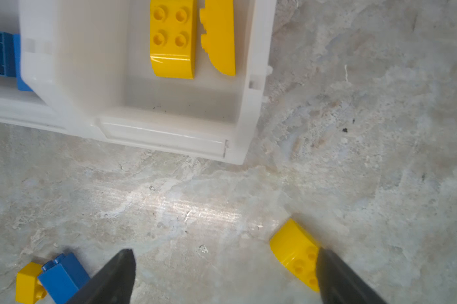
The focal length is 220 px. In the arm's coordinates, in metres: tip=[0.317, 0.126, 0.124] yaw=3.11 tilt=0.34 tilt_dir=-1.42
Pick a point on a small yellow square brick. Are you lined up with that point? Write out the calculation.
Small yellow square brick: pixel (29, 283)
Going straight down, the gripper lands at: (232, 176)
Gap right in the picture ≈ -0.201 m
Gap up in the picture ≈ -0.104 m
Picture right, in the arm's axes = (cos(yaw), sin(yaw)) = (cos(3.11), sin(3.11)) = (-1.000, 0.032)
Picture up, in the arm's axes = (-sin(yaw), cos(yaw)) = (-0.032, -1.000)
Move = gap right · picture right + gap up · picture up = -0.201 · (-1.000, 0.032) + (-0.104) · (-0.032, -1.000) = (0.204, 0.098) m
Target = tip + move = (0.317, 0.126) + (0.204, 0.098) = (0.521, 0.224) m
Length of the move = √(0.204² + 0.098²) = 0.226 m
Lined up (within 0.02 m)? 0.226 ≥ 0.02, so no
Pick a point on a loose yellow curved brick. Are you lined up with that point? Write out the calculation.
Loose yellow curved brick: pixel (295, 254)
Going straight down, the gripper lands at: (232, 176)
Gap right in the picture ≈ 0.055 m
Gap up in the picture ≈ -0.059 m
Picture right, in the arm's axes = (cos(yaw), sin(yaw)) = (cos(3.11), sin(3.11)) = (-1.000, 0.032)
Picture up, in the arm's axes = (-sin(yaw), cos(yaw)) = (-0.032, -1.000)
Move = gap right · picture right + gap up · picture up = 0.055 · (-1.000, 0.032) + (-0.059) · (-0.032, -1.000) = (-0.053, 0.061) m
Target = tip + move = (0.317, 0.126) + (-0.053, 0.061) = (0.264, 0.187) m
Length of the move = √((-0.053)² + 0.061²) = 0.081 m
Lined up (within 0.02 m)? 0.081 ≥ 0.02, so no
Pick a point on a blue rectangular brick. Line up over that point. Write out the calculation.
Blue rectangular brick: pixel (64, 279)
Going straight down, the gripper lands at: (232, 176)
Gap right in the picture ≈ -0.163 m
Gap up in the picture ≈ -0.096 m
Picture right, in the arm's axes = (cos(yaw), sin(yaw)) = (cos(3.11), sin(3.11)) = (-1.000, 0.032)
Picture up, in the arm's axes = (-sin(yaw), cos(yaw)) = (-0.032, -1.000)
Move = gap right · picture right + gap up · picture up = -0.163 · (-1.000, 0.032) + (-0.096) · (-0.032, -1.000) = (0.166, 0.091) m
Target = tip + move = (0.317, 0.126) + (0.166, 0.091) = (0.483, 0.217) m
Length of the move = √(0.166² + 0.091²) = 0.189 m
Lined up to begin with (within 0.02 m)? 0.189 ≥ 0.02, so no
